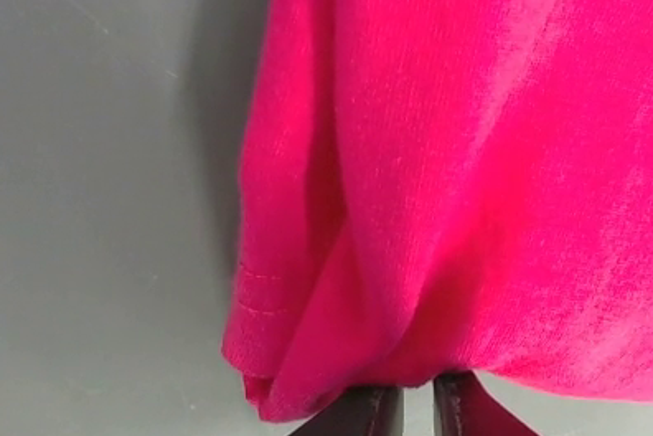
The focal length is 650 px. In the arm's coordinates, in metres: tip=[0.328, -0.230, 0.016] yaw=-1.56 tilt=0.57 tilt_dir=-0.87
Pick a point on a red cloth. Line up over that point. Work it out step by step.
Red cloth: pixel (587, 137)
Where the gripper would land: (408, 350)
Error right in the picture ≈ 0.027 m
Error up in the picture ≈ 0.054 m
Picture right, in the arm's axes = (cos(yaw), sin(yaw)) = (cos(-1.56), sin(-1.56)) = (0.011, -1.000)
Picture up, in the arm's axes = (-sin(yaw), cos(yaw)) = (1.000, 0.011)
Move = error right × picture right + error up × picture up = 0.027 × (0.011, -1.000) + 0.054 × (1.000, 0.011) = (0.054, -0.026) m
Goal = tip + move = (0.328, -0.230) + (0.054, -0.026) = (0.382, -0.256) m
Distance to move = √(0.054² + (-0.026)²) = 0.060 m
Lined up to begin with (within 0.02 m)? 0.060 ≥ 0.02, so no
